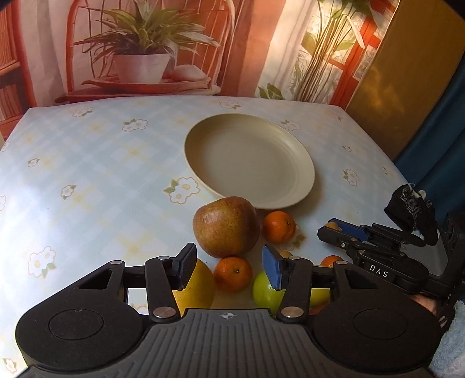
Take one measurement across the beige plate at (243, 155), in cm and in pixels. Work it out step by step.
True size ≈ 19.7 cm
Opposite edges: (185, 138), (313, 181)
Apparent size = √((313 - 185)² + (181 - 138)²) = 135 px
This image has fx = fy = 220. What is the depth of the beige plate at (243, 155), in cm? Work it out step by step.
Distance = focal length · true size / apparent size = 220 · 19.7 / 135 = 32.1 cm
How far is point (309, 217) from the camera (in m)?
0.296
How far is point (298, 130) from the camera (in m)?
0.426
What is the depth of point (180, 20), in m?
0.358
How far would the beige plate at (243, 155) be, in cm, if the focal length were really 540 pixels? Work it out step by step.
Distance = focal length · true size / apparent size = 540 · 19.7 / 135 = 78.8 cm
